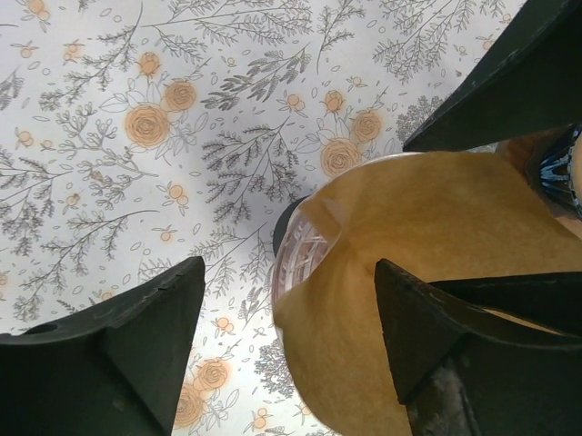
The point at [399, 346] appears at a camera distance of 5 in.
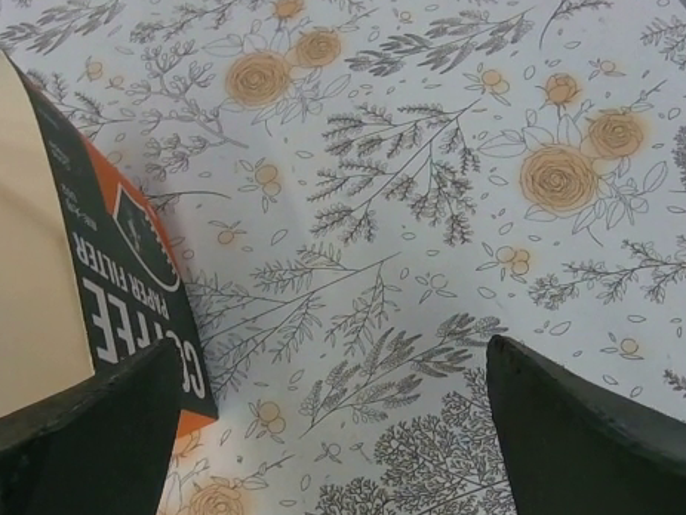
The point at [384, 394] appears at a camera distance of 11 in.
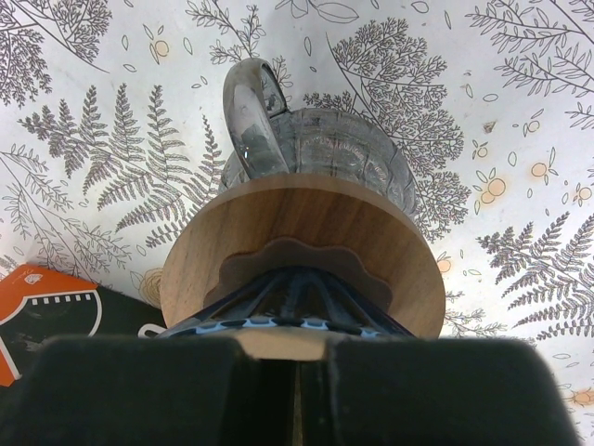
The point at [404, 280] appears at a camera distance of 5 in.
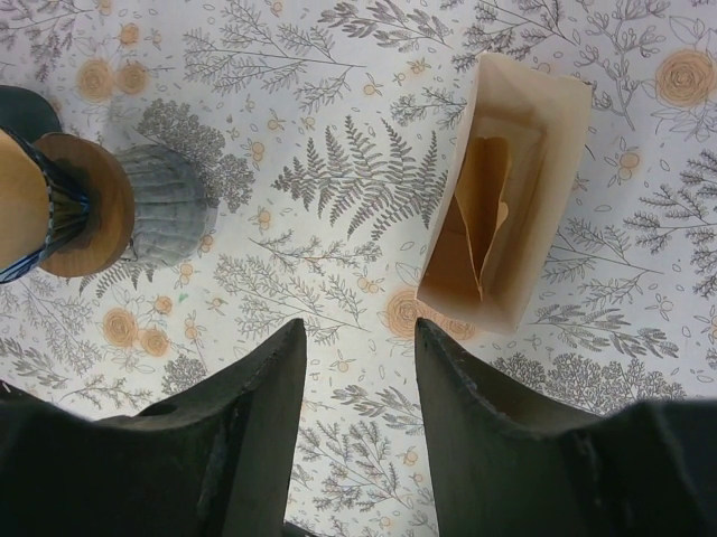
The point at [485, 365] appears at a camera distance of 4 in.
